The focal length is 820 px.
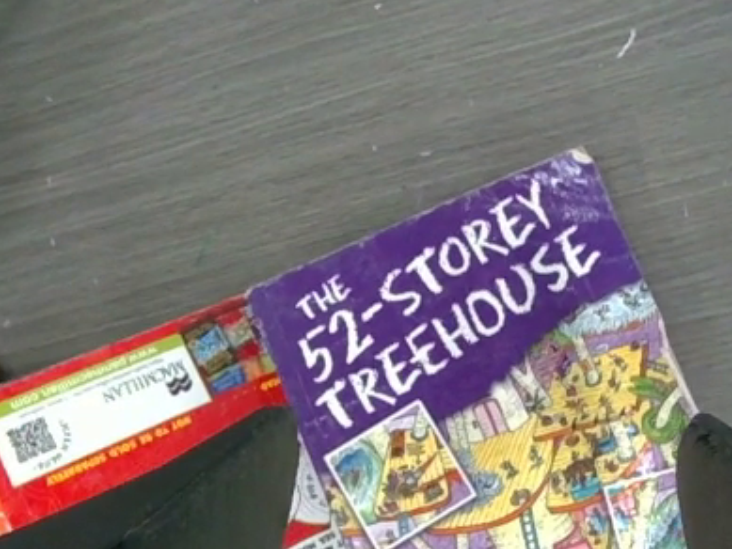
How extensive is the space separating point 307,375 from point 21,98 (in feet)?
0.670

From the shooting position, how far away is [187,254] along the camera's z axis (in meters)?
0.363

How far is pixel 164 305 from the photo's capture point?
1.195ft

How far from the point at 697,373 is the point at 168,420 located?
19.2 cm

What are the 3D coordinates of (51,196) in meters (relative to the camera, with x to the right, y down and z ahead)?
(-0.136, -0.033, 0.388)

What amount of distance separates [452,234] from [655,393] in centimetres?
9.0

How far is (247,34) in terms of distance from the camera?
0.361m

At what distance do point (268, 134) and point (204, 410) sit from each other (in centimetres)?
12.2

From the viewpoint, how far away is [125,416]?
0.294m

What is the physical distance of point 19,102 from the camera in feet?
1.302

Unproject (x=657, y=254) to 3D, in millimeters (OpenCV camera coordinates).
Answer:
(110, -8, 296)

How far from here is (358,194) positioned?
339 mm

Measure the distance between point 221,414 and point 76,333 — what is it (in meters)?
0.112

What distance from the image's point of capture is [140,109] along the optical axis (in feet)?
1.233

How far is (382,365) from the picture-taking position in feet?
0.935

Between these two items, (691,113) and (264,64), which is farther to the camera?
(264,64)

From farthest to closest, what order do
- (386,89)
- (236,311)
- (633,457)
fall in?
(386,89), (236,311), (633,457)

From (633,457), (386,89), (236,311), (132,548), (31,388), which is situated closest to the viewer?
(132,548)

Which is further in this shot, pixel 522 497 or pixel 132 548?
pixel 522 497

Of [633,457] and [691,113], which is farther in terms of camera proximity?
[691,113]

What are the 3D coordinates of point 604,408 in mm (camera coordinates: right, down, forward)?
(82, 46, 267)

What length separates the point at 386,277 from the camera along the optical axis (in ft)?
0.952

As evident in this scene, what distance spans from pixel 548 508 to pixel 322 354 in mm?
94
